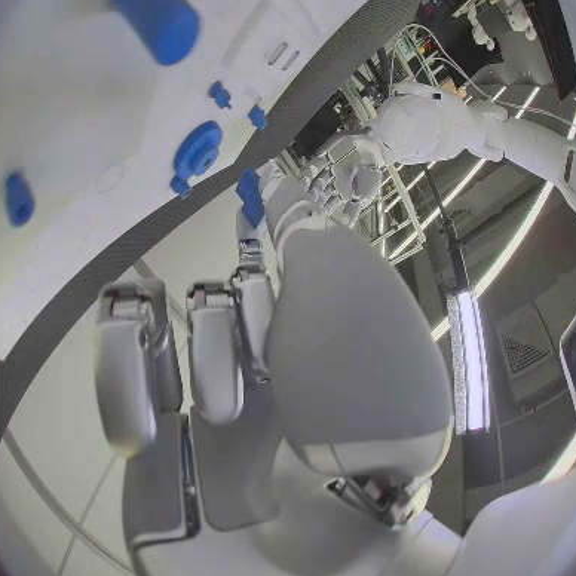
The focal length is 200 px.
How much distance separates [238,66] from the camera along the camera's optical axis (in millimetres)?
124

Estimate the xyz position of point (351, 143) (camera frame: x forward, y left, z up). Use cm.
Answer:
(23.7, -8.6, 15.7)

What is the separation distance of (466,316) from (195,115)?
78.7 centimetres

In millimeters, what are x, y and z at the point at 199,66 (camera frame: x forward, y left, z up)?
(95, 62, 119)

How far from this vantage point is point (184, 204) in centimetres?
31.2

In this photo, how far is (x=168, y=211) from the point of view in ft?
0.890

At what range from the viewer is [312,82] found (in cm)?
30.5

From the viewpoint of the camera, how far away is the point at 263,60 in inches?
5.42

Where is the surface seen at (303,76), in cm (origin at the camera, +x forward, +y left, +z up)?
(25.3, -2.4, 27.3)

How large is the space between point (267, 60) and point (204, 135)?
8.7cm

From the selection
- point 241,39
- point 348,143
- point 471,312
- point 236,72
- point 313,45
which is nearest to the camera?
point 241,39

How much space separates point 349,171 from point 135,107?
0.255 m

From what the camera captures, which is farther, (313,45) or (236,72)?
(313,45)

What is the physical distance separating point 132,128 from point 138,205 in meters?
0.102

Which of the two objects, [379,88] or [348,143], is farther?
[379,88]

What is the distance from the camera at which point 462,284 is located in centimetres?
53.9

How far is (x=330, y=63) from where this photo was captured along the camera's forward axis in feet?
0.905

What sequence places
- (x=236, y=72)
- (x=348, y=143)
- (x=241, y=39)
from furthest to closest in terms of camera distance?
(x=348, y=143) → (x=236, y=72) → (x=241, y=39)

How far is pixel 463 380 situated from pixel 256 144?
2.572 ft

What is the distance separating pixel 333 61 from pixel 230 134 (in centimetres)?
24.4

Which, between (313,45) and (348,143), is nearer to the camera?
(313,45)

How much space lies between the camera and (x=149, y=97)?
0.081 metres

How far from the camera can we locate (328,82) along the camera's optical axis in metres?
0.373
